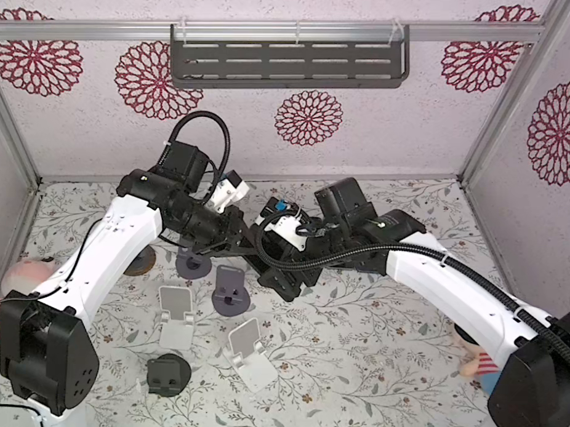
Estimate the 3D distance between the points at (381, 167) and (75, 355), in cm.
103.0
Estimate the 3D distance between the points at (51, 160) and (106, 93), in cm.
28.3
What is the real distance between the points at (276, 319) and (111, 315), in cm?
35.4
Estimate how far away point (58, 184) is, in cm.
125.0
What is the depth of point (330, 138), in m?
1.206
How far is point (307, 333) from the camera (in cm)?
95.6
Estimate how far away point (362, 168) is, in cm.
127.2
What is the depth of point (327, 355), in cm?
92.3
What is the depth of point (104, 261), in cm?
52.5
